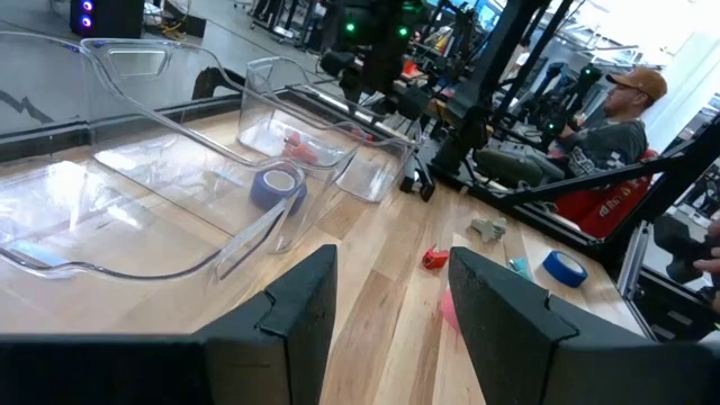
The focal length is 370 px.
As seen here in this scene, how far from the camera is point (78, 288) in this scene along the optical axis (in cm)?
24.5

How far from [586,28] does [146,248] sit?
14.630 ft

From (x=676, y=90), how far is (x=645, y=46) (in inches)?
22.56

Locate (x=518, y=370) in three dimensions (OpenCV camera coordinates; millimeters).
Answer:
(30, 32, 70)

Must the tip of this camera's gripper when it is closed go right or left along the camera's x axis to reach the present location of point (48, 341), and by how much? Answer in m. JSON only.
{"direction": "left", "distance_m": 0.041}

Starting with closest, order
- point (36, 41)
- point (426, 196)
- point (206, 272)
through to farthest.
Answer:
point (206, 272), point (426, 196), point (36, 41)

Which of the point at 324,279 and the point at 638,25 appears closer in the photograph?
the point at 324,279

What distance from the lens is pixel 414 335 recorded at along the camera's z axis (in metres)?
0.340

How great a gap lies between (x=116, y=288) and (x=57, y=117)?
0.721 ft

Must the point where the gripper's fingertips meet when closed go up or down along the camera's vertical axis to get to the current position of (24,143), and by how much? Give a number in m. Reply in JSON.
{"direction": "up", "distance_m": 0.074}

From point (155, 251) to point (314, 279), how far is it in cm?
27.0

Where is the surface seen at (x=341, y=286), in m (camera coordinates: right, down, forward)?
(-0.020, 0.079, 0.356)

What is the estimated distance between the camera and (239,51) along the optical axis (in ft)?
14.071

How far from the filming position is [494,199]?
741mm

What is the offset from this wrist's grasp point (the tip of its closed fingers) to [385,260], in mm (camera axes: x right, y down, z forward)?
(17, 45, 316)

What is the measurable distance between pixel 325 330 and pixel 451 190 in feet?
2.194

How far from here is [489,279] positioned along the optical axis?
0.269 ft

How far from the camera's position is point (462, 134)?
702mm

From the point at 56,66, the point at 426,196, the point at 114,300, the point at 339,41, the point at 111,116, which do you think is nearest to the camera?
the point at 114,300

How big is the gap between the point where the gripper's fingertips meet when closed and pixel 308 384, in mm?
45

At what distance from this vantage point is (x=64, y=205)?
29.9cm

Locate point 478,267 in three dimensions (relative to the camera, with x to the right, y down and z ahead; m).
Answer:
(0.028, 0.015, 0.089)

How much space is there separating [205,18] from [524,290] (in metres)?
5.437

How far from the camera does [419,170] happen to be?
2.197ft

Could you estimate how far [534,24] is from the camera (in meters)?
0.655

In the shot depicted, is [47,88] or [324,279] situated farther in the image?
[47,88]

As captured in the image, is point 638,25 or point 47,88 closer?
point 47,88
